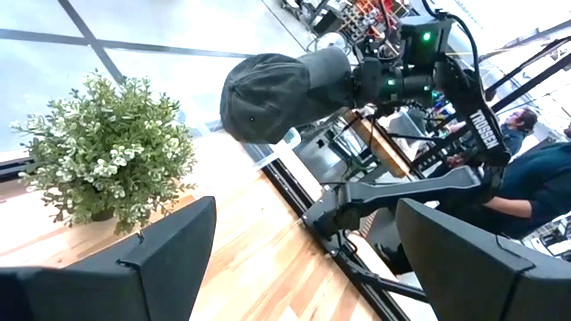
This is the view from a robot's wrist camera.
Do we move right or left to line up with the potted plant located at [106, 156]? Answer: left
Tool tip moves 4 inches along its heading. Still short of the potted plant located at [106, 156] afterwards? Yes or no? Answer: yes
